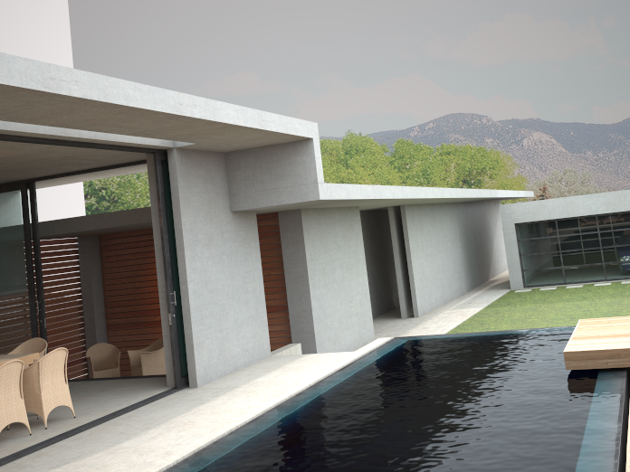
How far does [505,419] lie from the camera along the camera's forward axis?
752cm

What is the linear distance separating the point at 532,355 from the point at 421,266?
1177 centimetres

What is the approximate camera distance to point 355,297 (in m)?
17.1

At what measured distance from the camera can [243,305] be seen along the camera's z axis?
41.0ft

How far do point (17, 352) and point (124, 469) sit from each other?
462cm

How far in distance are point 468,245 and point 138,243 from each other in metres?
14.8

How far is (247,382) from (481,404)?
3851mm

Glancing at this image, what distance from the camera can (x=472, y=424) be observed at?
7470 mm

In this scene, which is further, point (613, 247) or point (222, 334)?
point (613, 247)

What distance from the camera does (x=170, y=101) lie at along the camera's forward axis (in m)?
8.24

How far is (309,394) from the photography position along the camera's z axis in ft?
31.9

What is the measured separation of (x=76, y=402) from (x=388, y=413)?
4684 millimetres

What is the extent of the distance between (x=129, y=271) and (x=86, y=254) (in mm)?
966

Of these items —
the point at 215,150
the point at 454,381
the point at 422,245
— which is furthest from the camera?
the point at 422,245

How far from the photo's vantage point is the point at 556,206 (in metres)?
25.7

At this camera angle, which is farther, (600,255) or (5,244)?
(600,255)

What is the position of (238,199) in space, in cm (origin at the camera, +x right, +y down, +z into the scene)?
(-117, -57, 1231)

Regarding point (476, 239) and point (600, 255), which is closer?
point (600, 255)

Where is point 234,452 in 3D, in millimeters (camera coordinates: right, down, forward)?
(-722, 1943, 7516)

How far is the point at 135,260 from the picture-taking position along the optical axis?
16.7 m

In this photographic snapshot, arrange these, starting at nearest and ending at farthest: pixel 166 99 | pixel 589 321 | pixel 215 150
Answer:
pixel 166 99
pixel 589 321
pixel 215 150

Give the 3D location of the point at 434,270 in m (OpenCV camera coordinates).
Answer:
(3.50, 1.00, 23.56)

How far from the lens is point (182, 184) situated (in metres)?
11.2
